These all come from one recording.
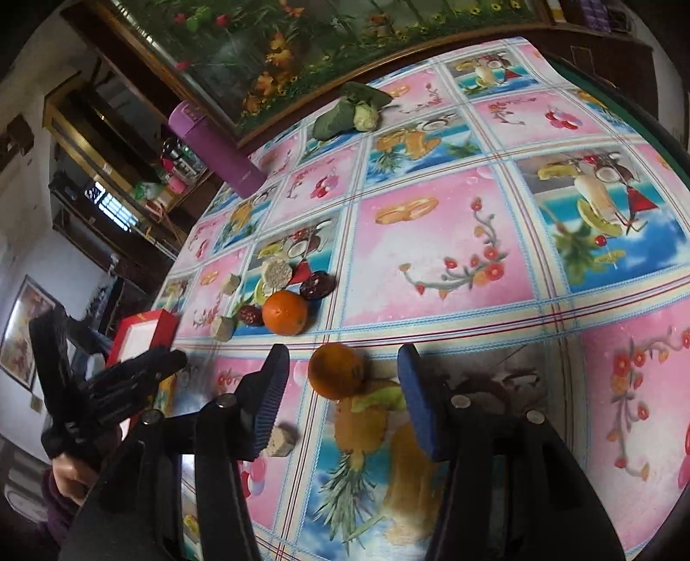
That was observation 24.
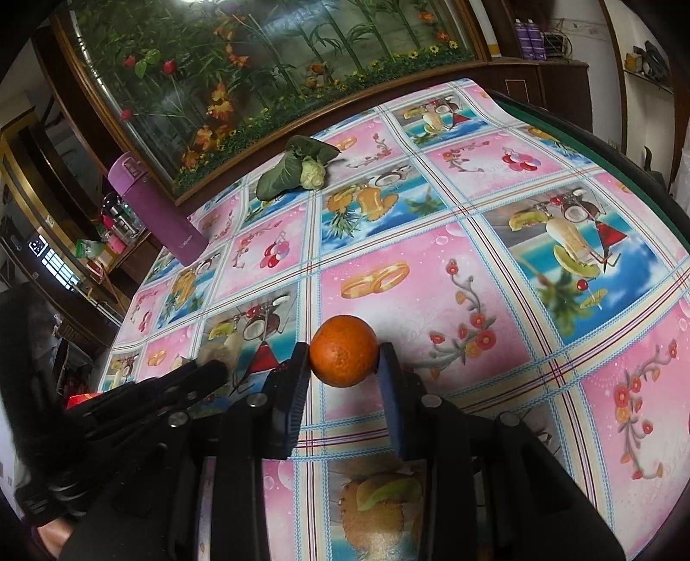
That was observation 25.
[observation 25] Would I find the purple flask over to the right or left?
left
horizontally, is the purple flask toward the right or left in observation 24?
left
